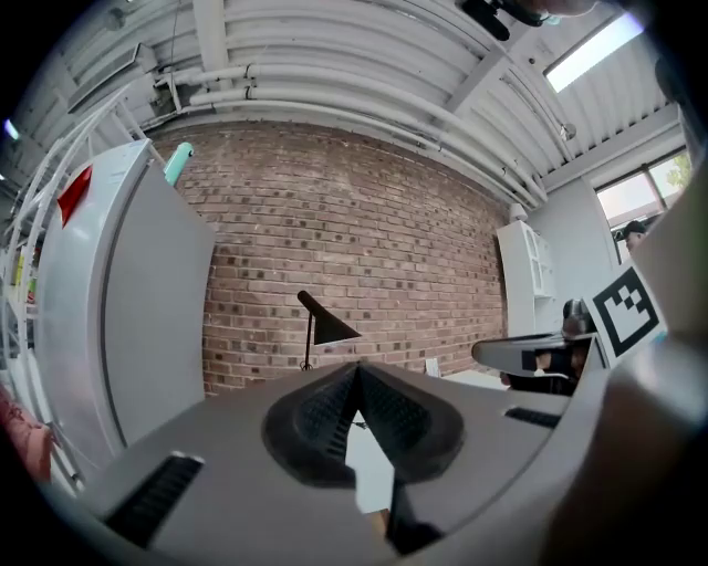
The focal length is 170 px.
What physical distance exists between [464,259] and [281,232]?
1.25 m

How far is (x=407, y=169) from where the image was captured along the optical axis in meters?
1.12

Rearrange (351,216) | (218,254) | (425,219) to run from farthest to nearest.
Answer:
(425,219)
(351,216)
(218,254)

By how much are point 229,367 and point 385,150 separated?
1715 mm

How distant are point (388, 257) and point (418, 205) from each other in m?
0.50

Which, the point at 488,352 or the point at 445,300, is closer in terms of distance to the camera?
the point at 488,352

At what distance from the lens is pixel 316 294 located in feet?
2.60

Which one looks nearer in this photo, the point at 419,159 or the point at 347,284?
the point at 347,284

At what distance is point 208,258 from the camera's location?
58.9cm

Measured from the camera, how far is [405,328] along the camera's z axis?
897mm

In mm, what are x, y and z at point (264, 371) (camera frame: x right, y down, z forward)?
(-413, 418, 663)

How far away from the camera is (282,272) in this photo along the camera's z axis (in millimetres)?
762

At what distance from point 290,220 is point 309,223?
0.329 feet

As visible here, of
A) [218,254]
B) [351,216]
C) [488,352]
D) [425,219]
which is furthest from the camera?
[425,219]

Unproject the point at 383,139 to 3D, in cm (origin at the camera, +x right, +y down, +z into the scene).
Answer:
(23.8, -117.3, 111.8)

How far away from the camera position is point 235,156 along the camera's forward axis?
2.512ft

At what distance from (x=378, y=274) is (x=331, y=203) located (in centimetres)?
48.3

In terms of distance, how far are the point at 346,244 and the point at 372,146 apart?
34.65 inches

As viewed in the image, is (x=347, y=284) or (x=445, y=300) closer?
(x=347, y=284)

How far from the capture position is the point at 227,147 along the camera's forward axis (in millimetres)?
757

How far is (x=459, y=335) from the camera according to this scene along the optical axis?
100.6 centimetres

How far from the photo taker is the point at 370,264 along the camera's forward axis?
35.29 inches

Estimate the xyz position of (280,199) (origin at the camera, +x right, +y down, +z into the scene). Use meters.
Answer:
(-0.403, -0.450, 0.812)
